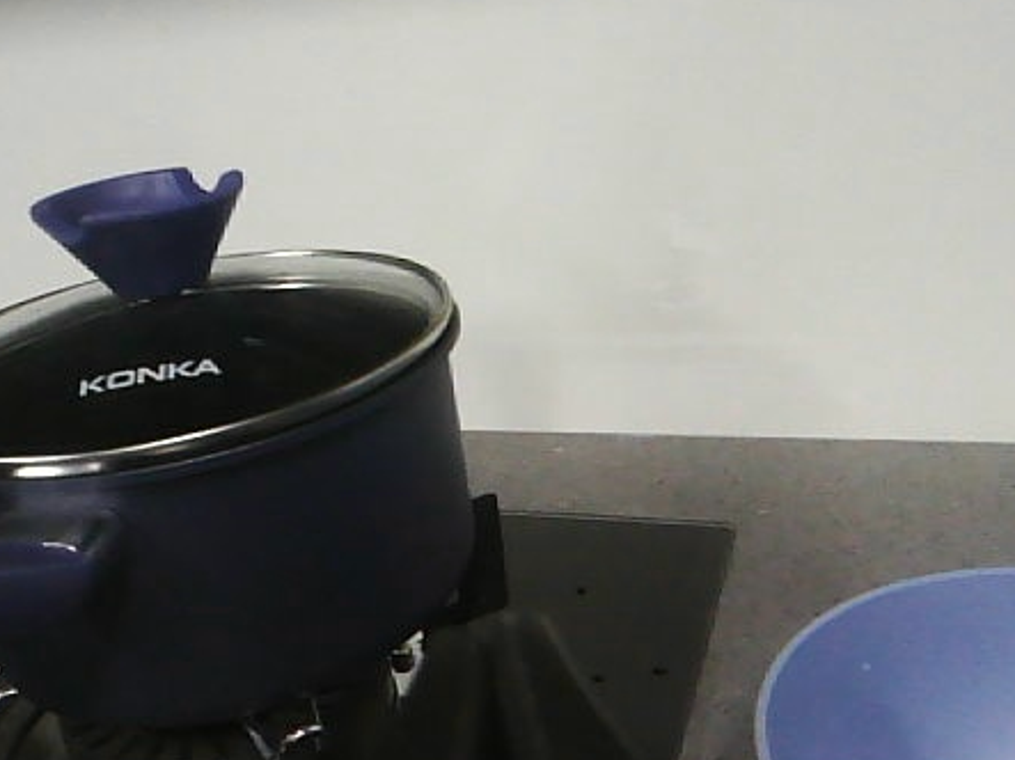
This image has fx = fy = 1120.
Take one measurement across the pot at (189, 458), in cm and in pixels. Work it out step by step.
Physical size ≈ 15.8 cm
Edge pixels: (95, 184), (116, 722)
Apparent size = sqrt((116 - 95)^2 + (722 - 184)^2) = 538 px
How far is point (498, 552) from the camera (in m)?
0.420
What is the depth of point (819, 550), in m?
0.473
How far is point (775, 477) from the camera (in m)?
0.532
